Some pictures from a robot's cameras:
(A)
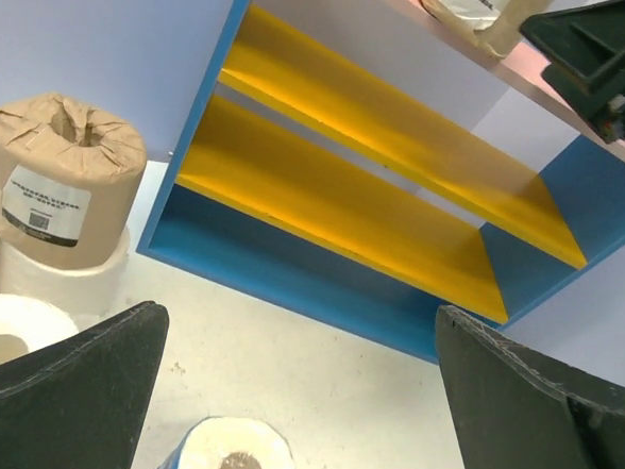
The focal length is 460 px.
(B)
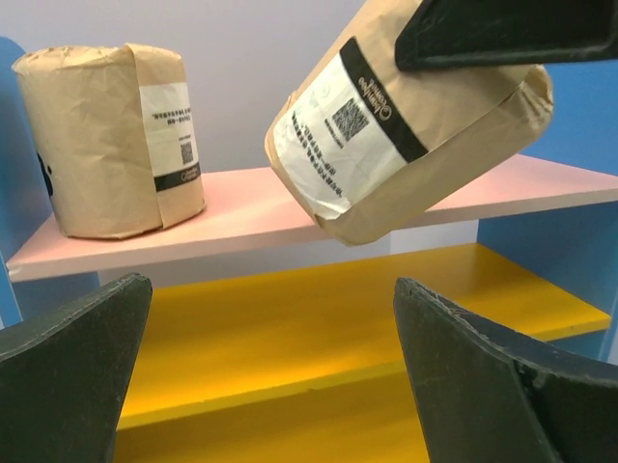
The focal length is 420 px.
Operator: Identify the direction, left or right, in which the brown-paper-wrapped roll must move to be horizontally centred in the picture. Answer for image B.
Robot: right
